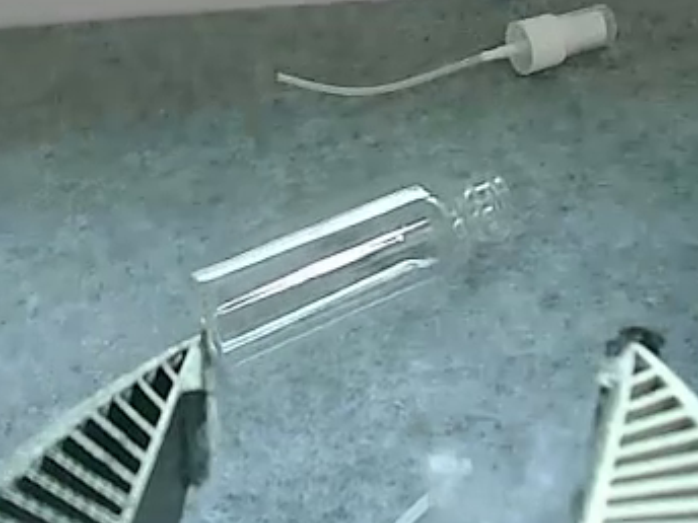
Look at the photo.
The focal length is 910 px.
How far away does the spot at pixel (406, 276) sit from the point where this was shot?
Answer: 32.3 cm.
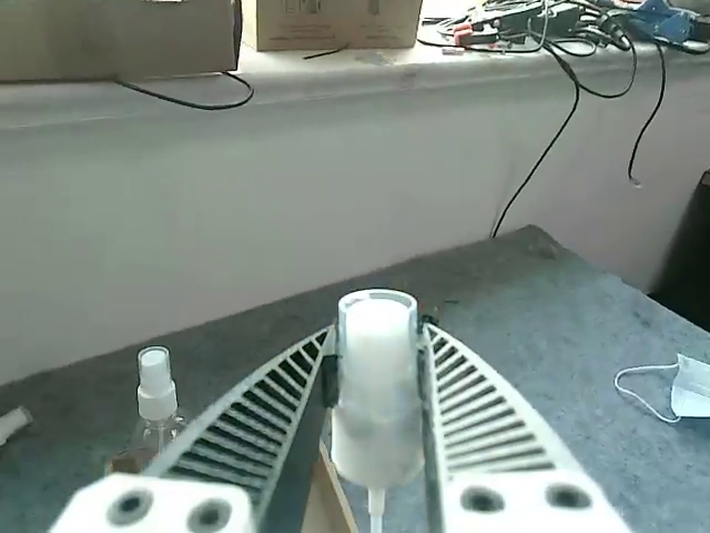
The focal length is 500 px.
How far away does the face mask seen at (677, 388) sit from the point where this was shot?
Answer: 51.6 cm.
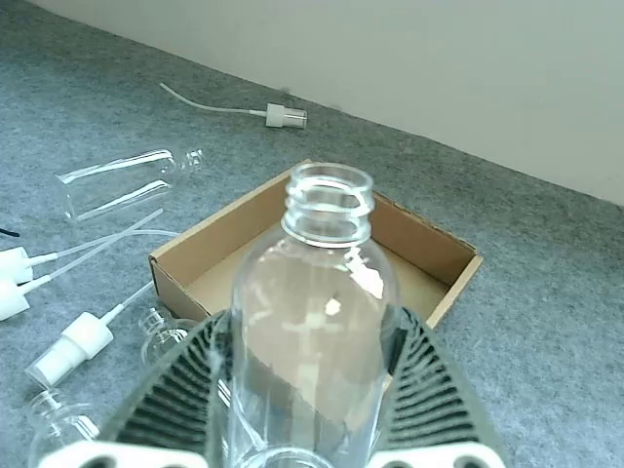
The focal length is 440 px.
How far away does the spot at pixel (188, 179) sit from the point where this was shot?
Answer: 37.7 cm.
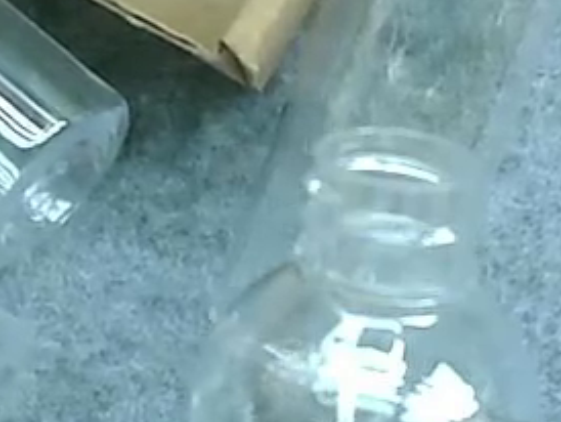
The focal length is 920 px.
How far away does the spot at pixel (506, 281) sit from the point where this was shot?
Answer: 19.3 cm.
